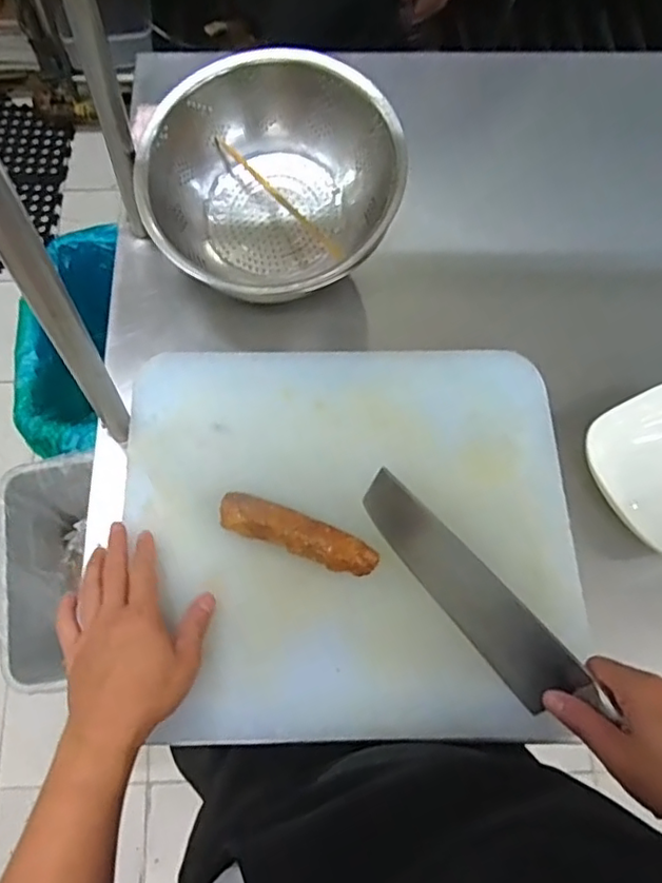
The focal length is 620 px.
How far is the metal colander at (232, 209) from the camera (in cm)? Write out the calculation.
Edge pixels: (133, 176), (407, 176)
True size ≈ 26.5 cm
Size in the image = 407 − 133 = 274 px
Depth = focal length × true size / size in the image = 620 × 26.5 / 274 = 60.0 cm
